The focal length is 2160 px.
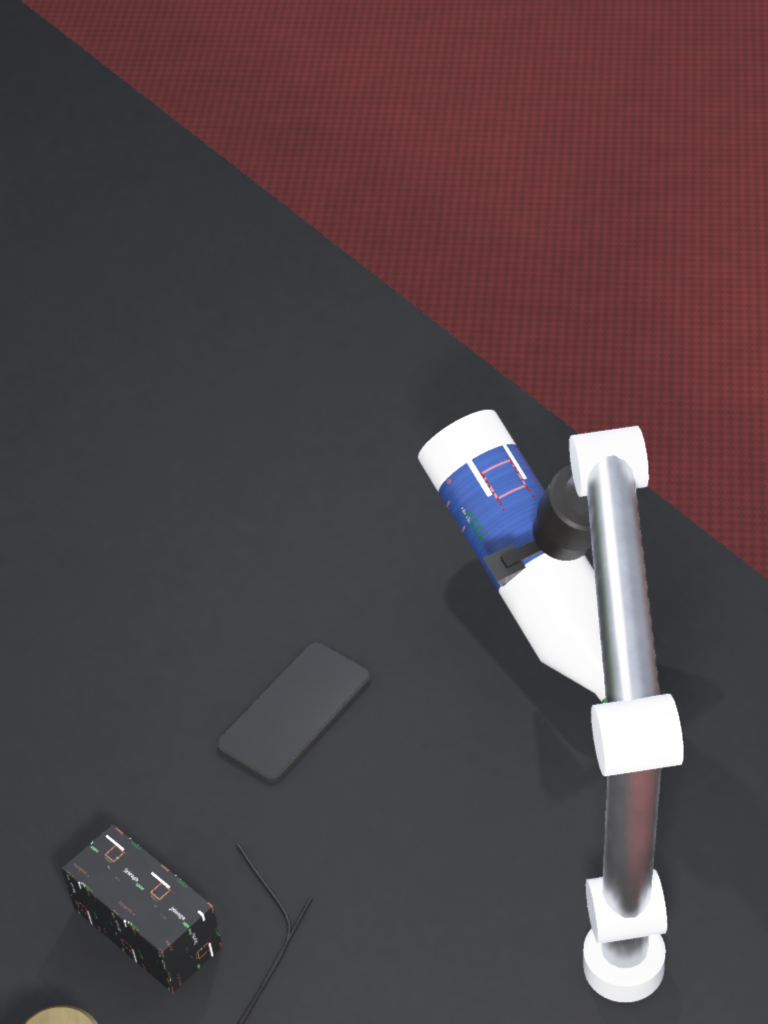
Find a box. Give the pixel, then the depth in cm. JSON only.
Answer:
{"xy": [143, 907], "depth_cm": 187.5}

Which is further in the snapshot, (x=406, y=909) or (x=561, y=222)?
(x=561, y=222)

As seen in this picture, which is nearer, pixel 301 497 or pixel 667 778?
pixel 667 778

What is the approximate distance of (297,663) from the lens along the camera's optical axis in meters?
2.123

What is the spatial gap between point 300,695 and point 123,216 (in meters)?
0.779

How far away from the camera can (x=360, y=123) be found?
12.808ft

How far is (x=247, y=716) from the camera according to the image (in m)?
2.083

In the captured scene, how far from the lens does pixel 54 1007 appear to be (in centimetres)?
177.0

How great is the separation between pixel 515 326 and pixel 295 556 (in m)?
1.372

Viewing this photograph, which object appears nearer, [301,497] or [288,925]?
[288,925]

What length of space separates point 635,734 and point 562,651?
1.425ft

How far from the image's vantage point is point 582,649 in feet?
6.577

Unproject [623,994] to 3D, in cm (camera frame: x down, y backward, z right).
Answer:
(41.2, -184.7, 20.4)

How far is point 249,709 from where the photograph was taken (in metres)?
2.089

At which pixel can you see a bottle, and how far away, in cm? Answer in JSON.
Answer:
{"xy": [506, 518], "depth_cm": 203.5}

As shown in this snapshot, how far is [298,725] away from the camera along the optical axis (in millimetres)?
2072

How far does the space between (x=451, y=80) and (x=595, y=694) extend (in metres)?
2.123

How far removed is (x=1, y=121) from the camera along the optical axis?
275.4 cm

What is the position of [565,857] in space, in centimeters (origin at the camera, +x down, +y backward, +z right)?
(31.3, -196.3, 16.5)
